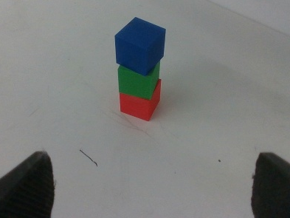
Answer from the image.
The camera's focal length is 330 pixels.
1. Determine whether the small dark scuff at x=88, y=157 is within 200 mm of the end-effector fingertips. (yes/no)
no
